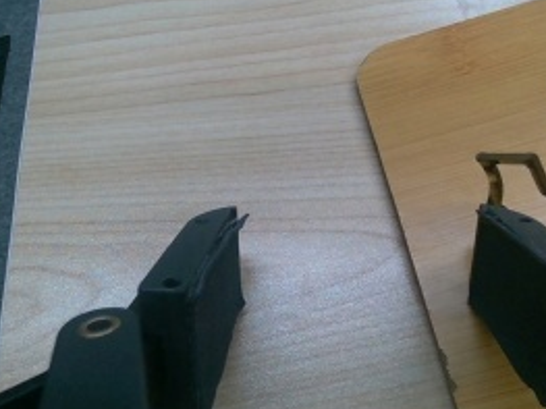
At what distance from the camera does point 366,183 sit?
0.127 m

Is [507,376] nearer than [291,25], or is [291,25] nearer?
[507,376]

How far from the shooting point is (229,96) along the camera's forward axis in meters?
0.141

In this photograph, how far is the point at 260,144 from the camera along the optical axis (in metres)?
0.134

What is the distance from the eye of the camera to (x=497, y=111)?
0.123m

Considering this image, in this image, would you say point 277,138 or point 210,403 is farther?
point 277,138

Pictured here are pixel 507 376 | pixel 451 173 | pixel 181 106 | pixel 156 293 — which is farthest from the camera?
pixel 181 106

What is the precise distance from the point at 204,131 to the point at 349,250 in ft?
0.182

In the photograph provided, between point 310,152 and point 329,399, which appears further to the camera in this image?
point 310,152

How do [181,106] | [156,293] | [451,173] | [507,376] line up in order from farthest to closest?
[181,106] > [451,173] > [507,376] > [156,293]

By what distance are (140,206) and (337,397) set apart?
0.071 m

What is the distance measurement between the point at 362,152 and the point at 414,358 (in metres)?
0.059

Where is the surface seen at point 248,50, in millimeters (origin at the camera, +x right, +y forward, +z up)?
(-8, 150, 50)

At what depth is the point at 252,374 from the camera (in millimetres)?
105

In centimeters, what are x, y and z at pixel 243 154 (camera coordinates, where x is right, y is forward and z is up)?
(-0.8, 13.2, 1.4)

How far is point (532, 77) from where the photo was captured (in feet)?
0.404

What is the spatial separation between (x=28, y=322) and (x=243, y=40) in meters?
0.104

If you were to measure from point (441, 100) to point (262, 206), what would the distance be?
0.061m

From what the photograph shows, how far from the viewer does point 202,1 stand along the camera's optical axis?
0.160m

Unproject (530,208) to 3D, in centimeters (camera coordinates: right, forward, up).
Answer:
(5.7, 9.6, -0.1)

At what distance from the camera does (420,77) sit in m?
0.134

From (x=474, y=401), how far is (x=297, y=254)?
0.054 meters

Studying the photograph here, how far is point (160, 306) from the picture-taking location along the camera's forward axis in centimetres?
6.5
